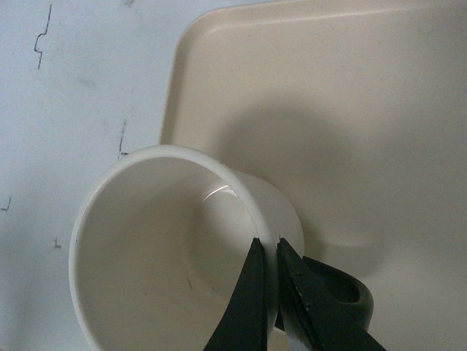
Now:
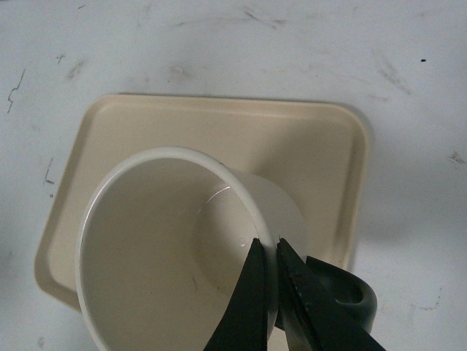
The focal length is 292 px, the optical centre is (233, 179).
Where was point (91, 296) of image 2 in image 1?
moved
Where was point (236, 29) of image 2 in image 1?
out of view
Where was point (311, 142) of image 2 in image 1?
out of view
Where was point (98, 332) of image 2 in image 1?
moved
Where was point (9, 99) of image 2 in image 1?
[36, 49]
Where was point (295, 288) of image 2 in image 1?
on the gripper
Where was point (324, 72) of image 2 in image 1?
out of view
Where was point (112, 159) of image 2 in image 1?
[236, 109]
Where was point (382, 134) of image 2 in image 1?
out of view
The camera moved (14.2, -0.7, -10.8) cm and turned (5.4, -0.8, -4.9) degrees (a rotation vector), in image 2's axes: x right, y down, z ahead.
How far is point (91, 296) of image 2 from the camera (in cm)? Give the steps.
Match in image 1: it moved, so can't triangulate
Depth ~ 12.3 cm
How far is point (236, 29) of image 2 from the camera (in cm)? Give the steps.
Match in image 1: out of view, so can't triangulate
Depth ~ 29.7 cm
